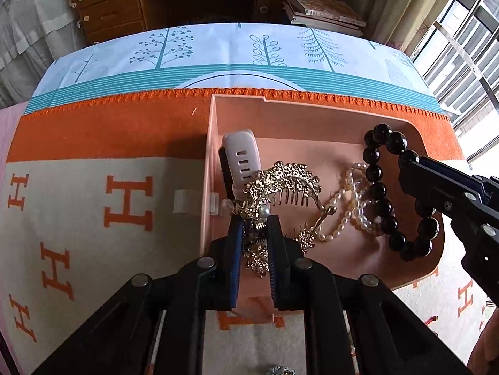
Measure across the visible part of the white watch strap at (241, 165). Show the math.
Physical span ≈ 1.9 cm
Edges: (229, 168), (260, 162)
Span in pixels = sqrt((260 - 229)^2 + (168 - 162)^2) = 32 px
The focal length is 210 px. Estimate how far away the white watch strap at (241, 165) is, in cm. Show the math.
Distance = focal length * physical span / span in pixels = 210 * 1.9 / 32 = 12.5 cm
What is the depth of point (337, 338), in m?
0.04
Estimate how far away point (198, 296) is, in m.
0.06
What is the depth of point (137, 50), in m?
0.23
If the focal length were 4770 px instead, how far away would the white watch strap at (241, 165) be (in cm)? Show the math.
Distance = focal length * physical span / span in pixels = 4770 * 1.9 / 32 = 283.2 cm
